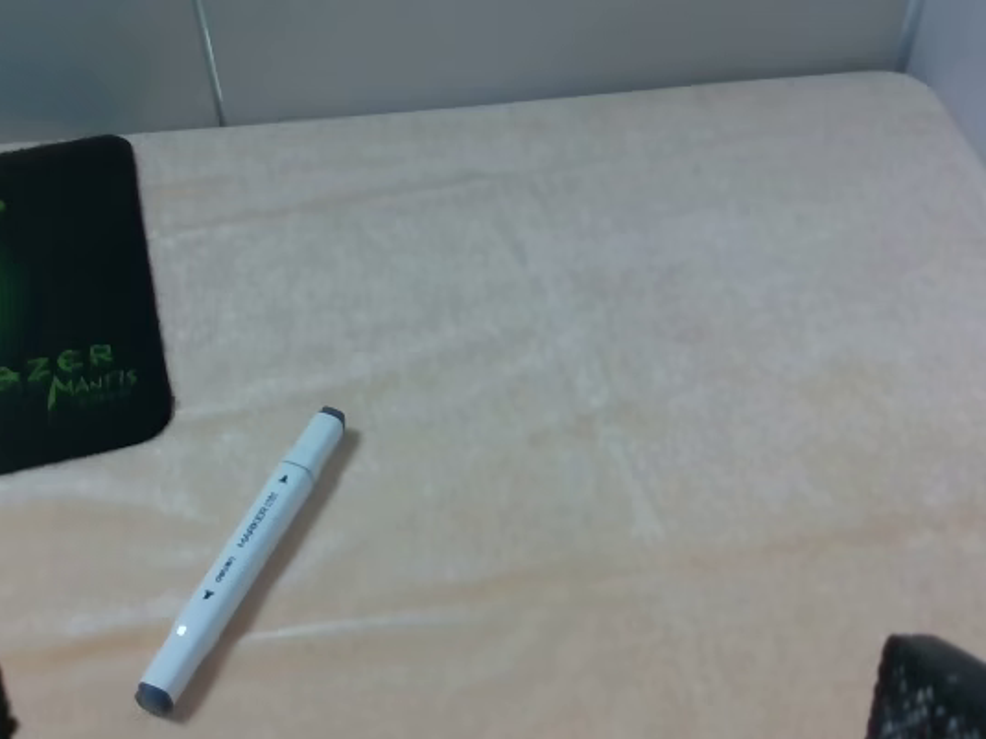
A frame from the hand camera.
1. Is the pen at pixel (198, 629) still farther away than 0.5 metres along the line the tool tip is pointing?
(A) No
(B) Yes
A
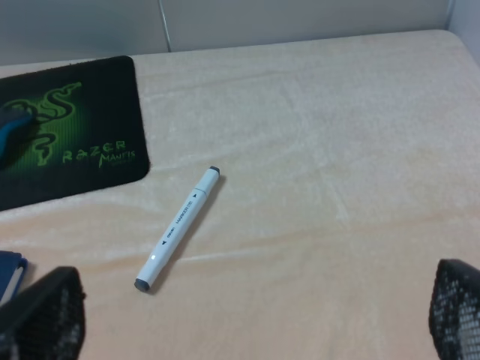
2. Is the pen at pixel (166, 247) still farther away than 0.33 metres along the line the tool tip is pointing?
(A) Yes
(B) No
B
